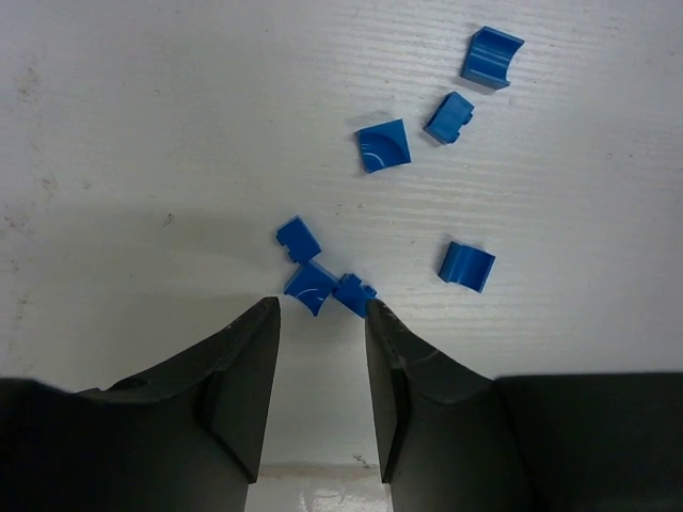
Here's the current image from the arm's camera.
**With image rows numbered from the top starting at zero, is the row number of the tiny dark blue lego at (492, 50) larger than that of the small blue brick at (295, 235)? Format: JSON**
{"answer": "no"}

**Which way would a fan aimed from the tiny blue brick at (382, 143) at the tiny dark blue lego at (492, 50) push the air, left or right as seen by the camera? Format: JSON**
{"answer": "right"}

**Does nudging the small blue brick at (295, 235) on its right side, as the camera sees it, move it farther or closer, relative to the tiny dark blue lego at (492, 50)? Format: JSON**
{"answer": "farther"}

